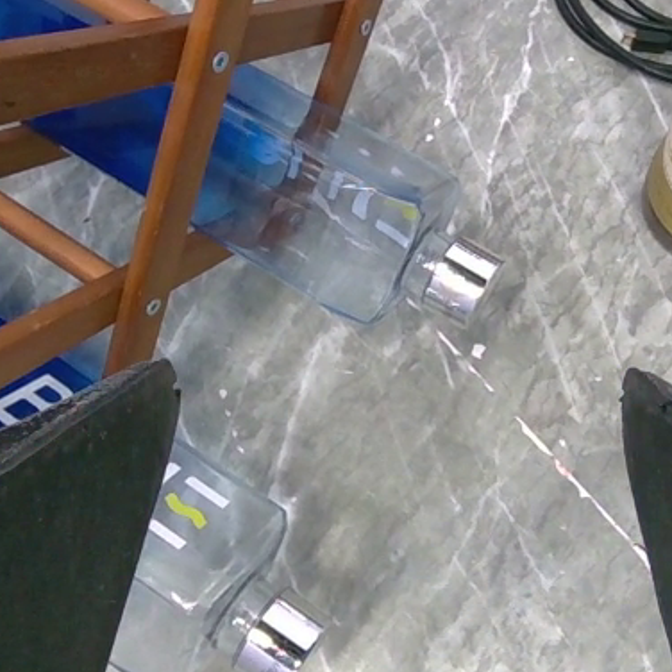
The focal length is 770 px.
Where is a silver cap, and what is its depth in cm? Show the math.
Pixel: (286, 633)
Endpoints: (253, 625), (305, 659)
Apparent span = sqrt((305 - 253)**2 + (659 - 625)**2) = 62 px
Physical span ~ 2.2 cm
Distance = focal length * physical span / apparent span = 770 * 2.2 / 62 = 27.3 cm
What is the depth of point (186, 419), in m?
0.380
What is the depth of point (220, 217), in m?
0.322
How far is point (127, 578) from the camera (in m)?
0.128
